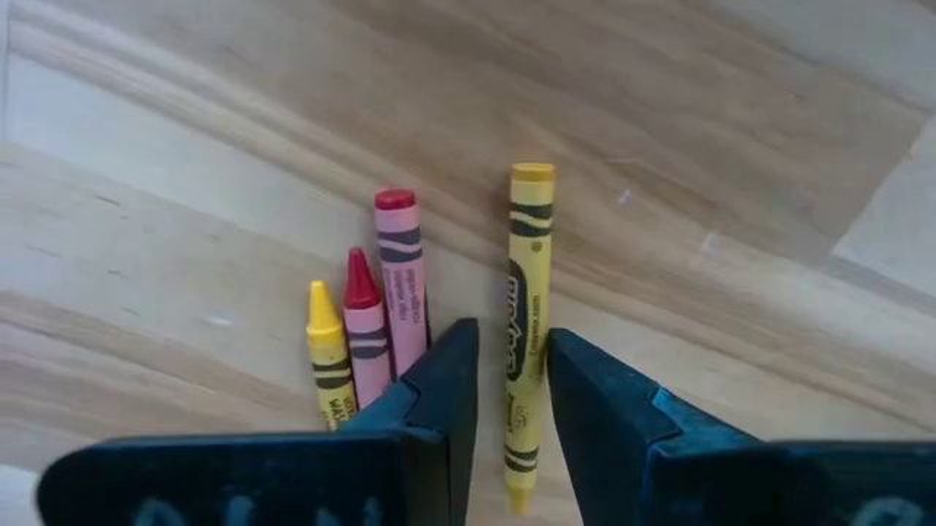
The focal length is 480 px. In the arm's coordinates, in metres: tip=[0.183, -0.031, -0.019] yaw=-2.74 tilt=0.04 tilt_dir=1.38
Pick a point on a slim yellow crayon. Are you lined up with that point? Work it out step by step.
Slim yellow crayon: at (525, 329)
Going straight down, the gripper lands at: (521, 345)
Error right in the image ≈ 0.001 m
Error up in the image ≈ 0.006 m
Image right, in the arm's axes = (cos(yaw), sin(yaw)) = (cos(-2.74), sin(-2.74)) = (-0.920, -0.391)
Image up, in the arm's axes = (-sin(yaw), cos(yaw)) = (0.391, -0.920)
Move = error right · image right + error up · image up = 0.001 · (-0.920, -0.391) + 0.006 · (0.391, -0.920) = (0.001, -0.006) m
New position = tip + move = (0.183, -0.031) + (0.001, -0.006) = (0.184, -0.037) m
Length of the move = √(0.001² + (-0.006)²) = 0.006 m
Lined up (within 0.02 m)? 0.006 < 0.02, so yes
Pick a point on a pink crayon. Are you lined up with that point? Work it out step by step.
Pink crayon: at (401, 278)
Going straight down, the gripper lands at: (521, 345)
Error right in the image ≈ -0.026 m
Error up in the image ≈ 0.019 m
Image right, in the arm's axes = (cos(yaw), sin(yaw)) = (cos(-2.74), sin(-2.74)) = (-0.920, -0.391)
Image up, in the arm's axes = (-sin(yaw), cos(yaw)) = (0.391, -0.920)
Move = error right · image right + error up · image up = -0.026 · (-0.920, -0.391) + 0.019 · (0.391, -0.920) = (0.031, -0.007) m
New position = tip + move = (0.183, -0.031) + (0.031, -0.007) = (0.214, -0.038) m
Length of the move = √(0.031² + (-0.007)²) = 0.032 m
Lined up (within 0.02 m)? 0.032 ≥ 0.02, so no
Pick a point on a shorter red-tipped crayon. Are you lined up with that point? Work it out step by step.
Shorter red-tipped crayon: at (364, 329)
Going straight down, the gripper lands at: (521, 345)
Error right in the image ≈ -0.034 m
Error up in the image ≈ 0.007 m
Image right, in the arm's axes = (cos(yaw), sin(yaw)) = (cos(-2.74), sin(-2.74)) = (-0.920, -0.391)
Image up, in the arm's axes = (-sin(yaw), cos(yaw)) = (0.391, -0.920)
Move = error right · image right + error up · image up = -0.034 · (-0.920, -0.391) + 0.007 · (0.391, -0.920) = (0.034, 0.007) m
New position = tip + move = (0.183, -0.031) + (0.034, 0.007) = (0.217, -0.024) m
Length of the move = √(0.034² + 0.007²) = 0.035 m
Lined up (within 0.02 m)? 0.035 ≥ 0.02, so no
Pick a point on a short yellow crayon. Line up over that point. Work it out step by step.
Short yellow crayon: at (329, 366)
Going straight down, the gripper lands at: (521, 345)
Error right in the image ≈ -0.042 m
Error up in the image ≈ -0.003 m
Image right, in the arm's axes = (cos(yaw), sin(yaw)) = (cos(-2.74), sin(-2.74)) = (-0.920, -0.391)
Image up, in the arm's axes = (-sin(yaw), cos(yaw)) = (0.391, -0.920)
Move = error right · image right + error up · image up = -0.042 · (-0.920, -0.391) + (-0.003) · (0.391, -0.920) = (0.037, 0.019) m
New position = tip + move = (0.183, -0.031) + (0.037, 0.019) = (0.220, -0.012) m
Length of the move = √(0.037² + 0.019²) = 0.042 m
Lined up before the move (within 0.02 m)? 0.042 ≥ 0.02, so no
